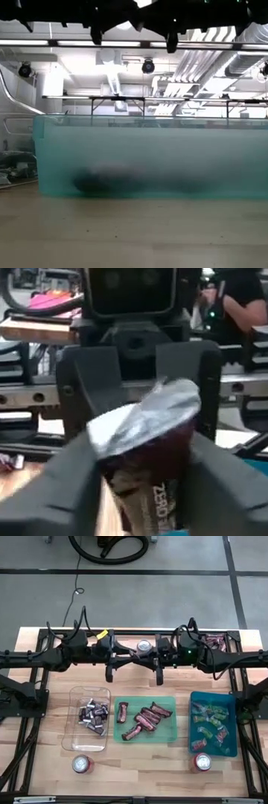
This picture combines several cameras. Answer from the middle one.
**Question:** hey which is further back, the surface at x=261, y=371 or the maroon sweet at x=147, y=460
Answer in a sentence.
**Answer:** Checking the surface at x=261, y=371 against the maroon sweet at x=147, y=460, the farther from the camera turns out to be the surface at x=261, y=371.

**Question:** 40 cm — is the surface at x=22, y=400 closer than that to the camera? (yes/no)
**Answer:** Yes.

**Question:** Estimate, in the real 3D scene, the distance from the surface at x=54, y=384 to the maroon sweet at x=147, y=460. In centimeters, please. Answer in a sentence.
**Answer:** distance from the surface at x=54, y=384 to the maroon sweet at x=147, y=460 is roughly 10.4 cm

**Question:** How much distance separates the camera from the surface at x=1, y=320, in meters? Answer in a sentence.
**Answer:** From the viewpoint of this photo, the surface at x=1, y=320 is 4.855 m away.

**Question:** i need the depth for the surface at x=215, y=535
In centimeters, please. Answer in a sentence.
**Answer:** Along the camera's viewing axis, the surface at x=215, y=535 is 7.8 cm out.

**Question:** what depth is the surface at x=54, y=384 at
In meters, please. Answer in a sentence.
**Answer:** From the viewpoint of this photo, the surface at x=54, y=384 is 0.180 m away.

